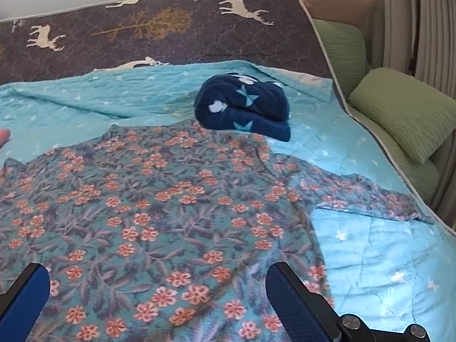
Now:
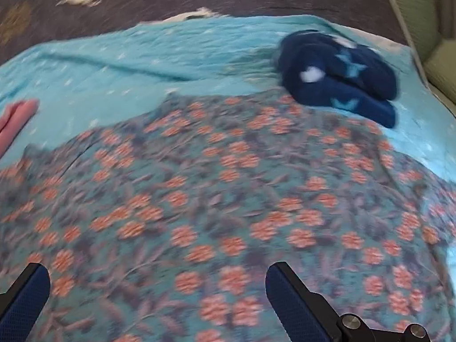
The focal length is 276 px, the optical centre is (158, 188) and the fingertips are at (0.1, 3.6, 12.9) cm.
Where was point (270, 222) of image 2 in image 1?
[168, 192]
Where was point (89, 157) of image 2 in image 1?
[54, 165]
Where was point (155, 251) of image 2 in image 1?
[96, 210]
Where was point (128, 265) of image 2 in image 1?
[79, 218]
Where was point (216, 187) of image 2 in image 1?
[137, 178]
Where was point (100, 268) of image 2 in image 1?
[61, 221]
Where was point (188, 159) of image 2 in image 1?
[121, 164]
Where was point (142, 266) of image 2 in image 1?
[87, 218]
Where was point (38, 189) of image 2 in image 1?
[17, 185]
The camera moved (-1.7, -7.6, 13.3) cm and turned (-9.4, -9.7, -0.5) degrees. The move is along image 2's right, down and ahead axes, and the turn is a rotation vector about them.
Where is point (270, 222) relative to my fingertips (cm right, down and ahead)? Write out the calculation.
In image 1: (168, 192)
Lens distortion: small
Without the rotation = (168, 192) rotated by (9.4, 9.7, 0.5) degrees = (216, 146)
Parallax in y = 146 − 222 = -76 px
Pixels from centre = 146 − 188 = -42 px
Depth = (focal length × move down − pixels from centre × move ahead) ÷ parallax = (276 × (-7.6) − (-42) × 13.3) ÷ (-76) = (-2097.6 − (-558.6)) ÷ (-76) = -1539 ÷ (-76) = 20.2 cm
Right of the camera ≈ 8.8 cm
Down from the camera ≈ 2.7 cm
From the fingertips = (right, down, depth) − fingertips = (8.8, 2.7, 20.2) − (0.1, 3.6, 12.9) = (8.7, -0.9, 7.3) cm
If I closed now, would that point be between the fingertips? no
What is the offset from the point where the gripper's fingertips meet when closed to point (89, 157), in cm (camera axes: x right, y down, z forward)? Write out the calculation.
In image 1: (54, 165)
Lens distortion: small
Without the rotation = (54, 165) rotated by (9.4, 9.7, 0.5) degrees = (103, 120)
Parallax in y = 120 − 157 = -37 px
Pixels from centre = 120 − 188 = -68 px
Depth = (focal length × move down − pixels from centre × move ahead) ÷ parallax = (276 × (-7.6) − (-68) × 13.3) ÷ (-37) = (-2097.6 − (-904.4)) ÷ (-37) = -1193.2 ÷ (-37) = 32.2 cm
Right of the camera ≈ -8.2 cm
Down from the camera ≈ -3.7 cm
From the fingertips = (right, down, depth) − fingertips = (-8.2, -3.7, 32.2) − (0.1, 3.6, 12.9) = (-8.3, -7.3, 19.3) cm
If I closed now, would that point be between the fingertips? no
